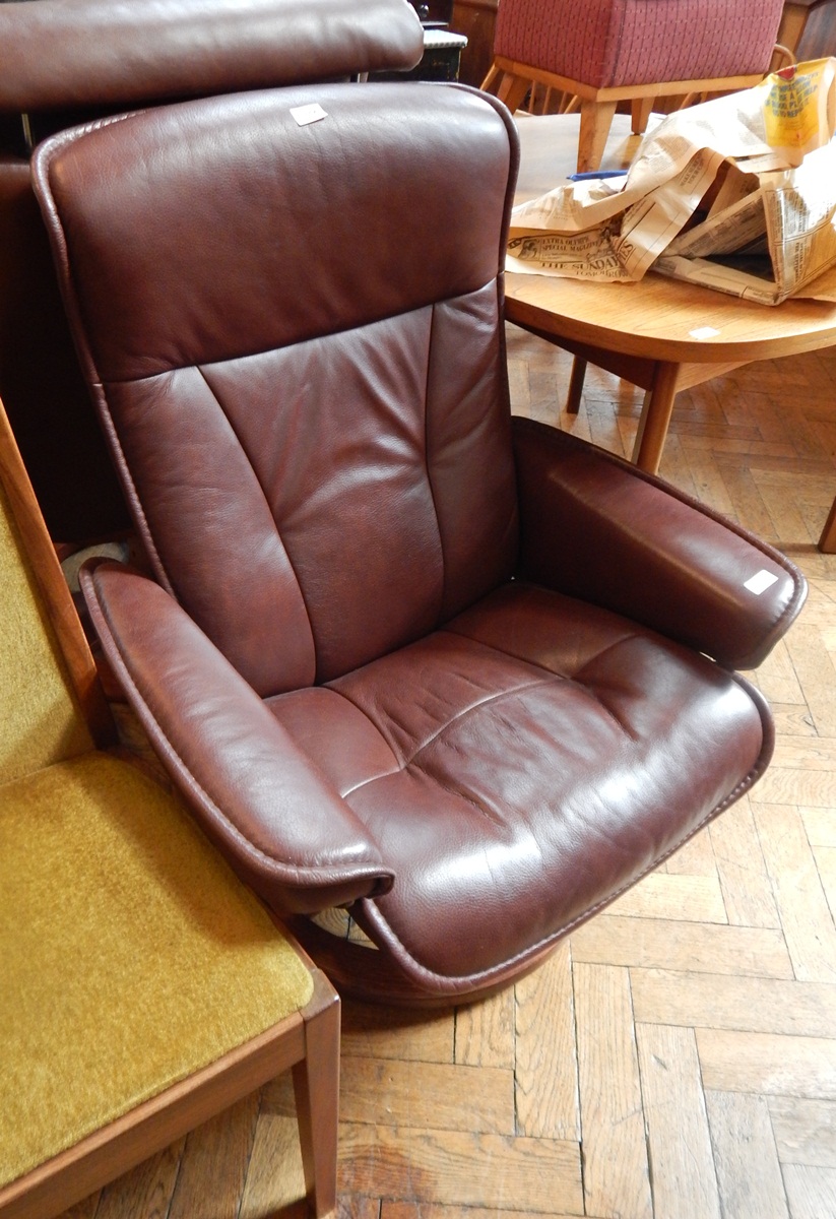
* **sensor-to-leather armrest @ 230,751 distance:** 1.29 m
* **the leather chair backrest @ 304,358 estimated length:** 0.72 m
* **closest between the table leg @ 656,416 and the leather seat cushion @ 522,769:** the leather seat cushion
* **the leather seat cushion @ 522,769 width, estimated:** 0.50 m
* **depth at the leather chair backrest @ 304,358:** 1.59 m
